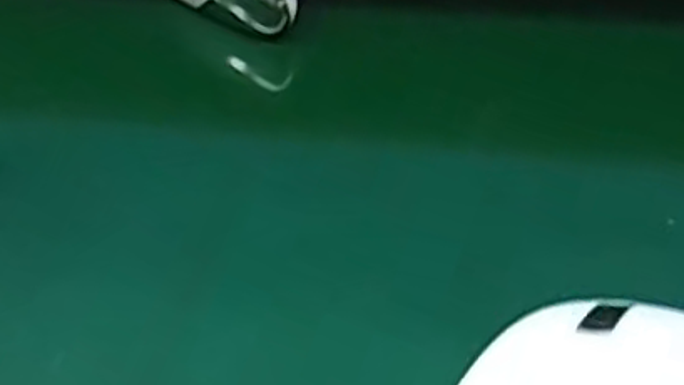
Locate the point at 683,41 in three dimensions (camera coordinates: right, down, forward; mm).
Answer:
(231, -103, 719)

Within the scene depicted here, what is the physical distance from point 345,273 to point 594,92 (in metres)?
0.228

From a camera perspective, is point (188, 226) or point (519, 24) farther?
point (519, 24)

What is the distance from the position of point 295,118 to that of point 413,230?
118 mm

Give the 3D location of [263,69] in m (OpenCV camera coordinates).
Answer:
(-0.056, -0.087, 0.734)

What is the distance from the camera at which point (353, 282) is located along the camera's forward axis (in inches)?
25.18

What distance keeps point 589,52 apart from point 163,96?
11.75 inches

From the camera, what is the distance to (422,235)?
0.670 meters

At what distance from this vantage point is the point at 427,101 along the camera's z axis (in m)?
0.731

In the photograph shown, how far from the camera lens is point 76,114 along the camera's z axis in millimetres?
685

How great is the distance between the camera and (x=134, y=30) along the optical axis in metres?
0.723

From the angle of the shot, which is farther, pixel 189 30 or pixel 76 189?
pixel 189 30

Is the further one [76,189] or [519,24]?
[519,24]

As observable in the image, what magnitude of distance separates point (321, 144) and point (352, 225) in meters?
0.067

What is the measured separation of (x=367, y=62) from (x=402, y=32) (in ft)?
0.111

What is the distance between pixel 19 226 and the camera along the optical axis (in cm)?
61.3

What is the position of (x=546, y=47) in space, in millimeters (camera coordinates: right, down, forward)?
(143, -102, 739)

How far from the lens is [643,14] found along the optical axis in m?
0.725

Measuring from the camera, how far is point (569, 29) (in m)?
0.739

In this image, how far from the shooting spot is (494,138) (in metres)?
0.733

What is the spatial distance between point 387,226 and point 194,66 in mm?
178
